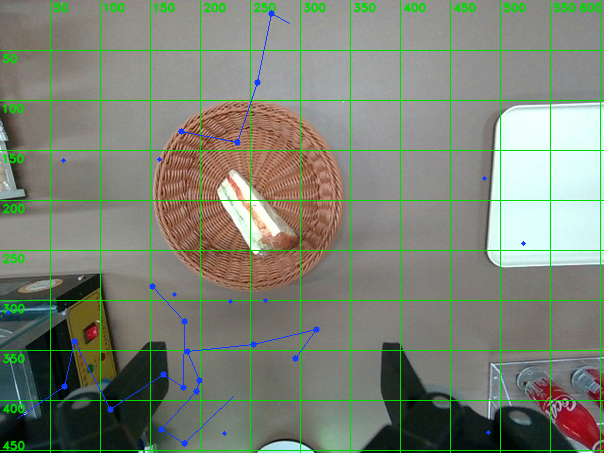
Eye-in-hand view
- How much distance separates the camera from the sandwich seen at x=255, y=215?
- 20.5 inches.
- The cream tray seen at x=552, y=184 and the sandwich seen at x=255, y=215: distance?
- 19.2 inches.
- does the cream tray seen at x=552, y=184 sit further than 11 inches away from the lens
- Yes.
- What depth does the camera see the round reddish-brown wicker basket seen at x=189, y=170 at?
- 23.3 inches.
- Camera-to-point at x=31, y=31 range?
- 22.2 inches.
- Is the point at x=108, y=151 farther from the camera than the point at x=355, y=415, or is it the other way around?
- The point at x=355, y=415.
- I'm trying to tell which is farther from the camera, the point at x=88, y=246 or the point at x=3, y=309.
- The point at x=88, y=246.
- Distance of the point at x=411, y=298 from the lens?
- 25.5 inches.
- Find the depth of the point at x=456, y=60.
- 22.2 inches.
